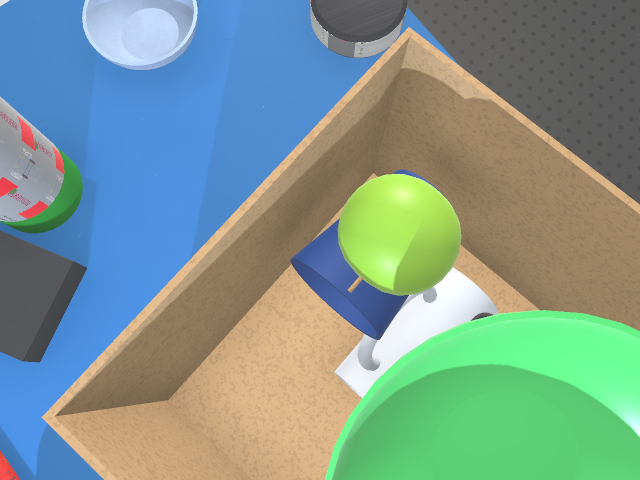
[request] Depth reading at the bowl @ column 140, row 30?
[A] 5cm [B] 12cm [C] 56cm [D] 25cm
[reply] [C] 56cm
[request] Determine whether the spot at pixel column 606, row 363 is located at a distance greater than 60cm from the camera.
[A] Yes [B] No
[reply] [B] No
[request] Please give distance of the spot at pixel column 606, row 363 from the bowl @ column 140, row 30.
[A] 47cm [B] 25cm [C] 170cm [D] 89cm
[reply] [A] 47cm
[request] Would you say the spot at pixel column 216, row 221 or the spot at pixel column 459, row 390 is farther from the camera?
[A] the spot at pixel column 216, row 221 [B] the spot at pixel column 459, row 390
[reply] [A] the spot at pixel column 216, row 221
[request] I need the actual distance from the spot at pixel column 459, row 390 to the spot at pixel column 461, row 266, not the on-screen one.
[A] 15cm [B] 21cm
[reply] [B] 21cm
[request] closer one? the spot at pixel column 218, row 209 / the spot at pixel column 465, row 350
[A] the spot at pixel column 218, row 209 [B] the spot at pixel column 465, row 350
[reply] [B] the spot at pixel column 465, row 350
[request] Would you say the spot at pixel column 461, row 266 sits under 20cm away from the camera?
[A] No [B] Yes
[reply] [A] No
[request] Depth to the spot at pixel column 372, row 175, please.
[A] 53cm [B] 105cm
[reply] [A] 53cm
